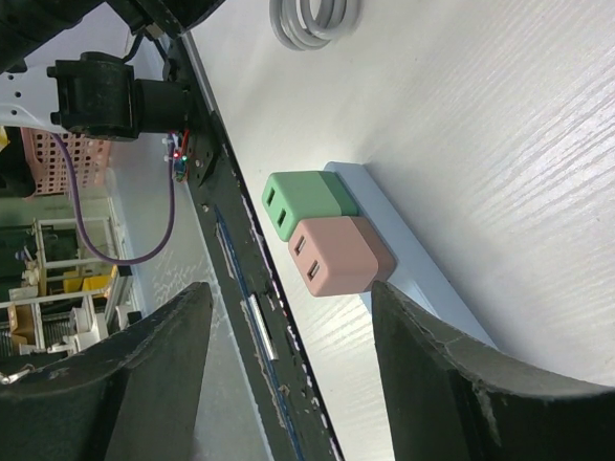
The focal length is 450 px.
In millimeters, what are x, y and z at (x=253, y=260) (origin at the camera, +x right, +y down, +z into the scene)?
(-56, 31, 460)

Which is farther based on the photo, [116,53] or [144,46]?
[116,53]

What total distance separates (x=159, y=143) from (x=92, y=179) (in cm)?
43.1

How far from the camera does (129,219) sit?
0.874 m

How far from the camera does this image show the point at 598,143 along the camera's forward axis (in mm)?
192

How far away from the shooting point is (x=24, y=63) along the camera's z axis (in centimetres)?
43.2

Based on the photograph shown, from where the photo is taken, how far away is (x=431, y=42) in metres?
0.259

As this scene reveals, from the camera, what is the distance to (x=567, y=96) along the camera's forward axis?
0.661 feet

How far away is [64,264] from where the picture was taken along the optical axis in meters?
4.518

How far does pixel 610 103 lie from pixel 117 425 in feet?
0.692

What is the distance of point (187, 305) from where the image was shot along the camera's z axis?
11.6 cm

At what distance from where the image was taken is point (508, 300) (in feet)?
0.758

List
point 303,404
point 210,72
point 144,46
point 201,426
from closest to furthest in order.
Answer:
point 303,404 → point 210,72 → point 201,426 → point 144,46

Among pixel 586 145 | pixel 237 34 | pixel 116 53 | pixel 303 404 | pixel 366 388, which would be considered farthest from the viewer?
pixel 116 53

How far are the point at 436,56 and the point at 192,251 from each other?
1.404ft

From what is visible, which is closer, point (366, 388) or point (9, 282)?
point (366, 388)

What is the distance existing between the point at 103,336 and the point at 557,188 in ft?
3.497

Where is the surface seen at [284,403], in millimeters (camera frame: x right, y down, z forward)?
(-22, 165, 427)

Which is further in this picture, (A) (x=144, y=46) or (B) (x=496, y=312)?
(A) (x=144, y=46)

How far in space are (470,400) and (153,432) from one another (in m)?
0.060

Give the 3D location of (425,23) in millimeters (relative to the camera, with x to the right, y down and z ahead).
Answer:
(67, -118, 261)

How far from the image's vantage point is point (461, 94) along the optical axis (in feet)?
0.805

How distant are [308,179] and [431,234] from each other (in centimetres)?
8.0
